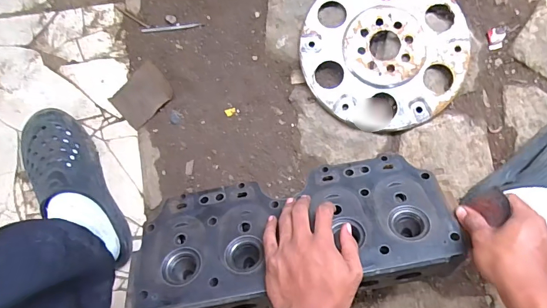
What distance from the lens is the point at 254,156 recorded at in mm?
650

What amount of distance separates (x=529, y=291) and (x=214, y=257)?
345 mm

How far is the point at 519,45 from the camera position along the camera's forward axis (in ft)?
2.074

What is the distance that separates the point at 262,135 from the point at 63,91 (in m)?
0.344

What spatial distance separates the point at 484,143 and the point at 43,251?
0.625 m

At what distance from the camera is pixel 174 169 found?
663 mm

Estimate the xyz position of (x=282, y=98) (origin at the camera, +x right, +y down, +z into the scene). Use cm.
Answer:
(1.6, -9.2, 65.7)

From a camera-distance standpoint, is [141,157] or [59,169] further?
[141,157]

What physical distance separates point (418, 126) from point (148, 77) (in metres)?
0.454

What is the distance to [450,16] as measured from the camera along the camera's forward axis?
24.96 inches

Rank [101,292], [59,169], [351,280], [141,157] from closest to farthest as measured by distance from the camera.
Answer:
[351,280]
[101,292]
[59,169]
[141,157]

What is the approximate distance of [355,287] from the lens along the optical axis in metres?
0.434

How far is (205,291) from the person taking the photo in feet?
1.570

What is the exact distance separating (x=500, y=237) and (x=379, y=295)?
27.8cm

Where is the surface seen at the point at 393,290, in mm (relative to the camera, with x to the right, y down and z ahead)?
(194, 221, 629)

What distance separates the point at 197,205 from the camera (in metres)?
0.565

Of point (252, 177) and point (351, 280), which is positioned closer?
point (351, 280)

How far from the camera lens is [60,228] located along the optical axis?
45.3 centimetres

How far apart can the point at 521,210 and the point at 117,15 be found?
2.194ft

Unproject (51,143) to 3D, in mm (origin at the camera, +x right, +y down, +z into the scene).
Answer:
(-341, -15, 616)

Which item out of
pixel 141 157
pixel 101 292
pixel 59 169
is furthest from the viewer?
pixel 141 157

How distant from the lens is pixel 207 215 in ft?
1.806

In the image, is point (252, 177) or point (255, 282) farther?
point (252, 177)
